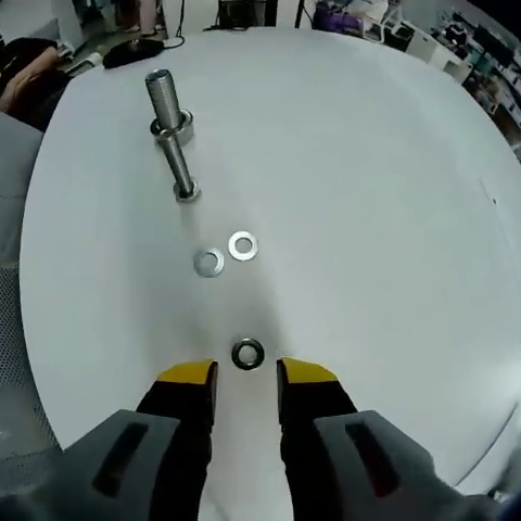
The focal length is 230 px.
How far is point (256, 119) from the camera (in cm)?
17.6
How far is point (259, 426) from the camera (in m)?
0.113
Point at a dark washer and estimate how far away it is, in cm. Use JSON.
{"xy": [248, 354], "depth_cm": 12.5}
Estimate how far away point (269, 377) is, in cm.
12.1
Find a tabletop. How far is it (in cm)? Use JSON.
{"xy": [397, 216], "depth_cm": 15.0}
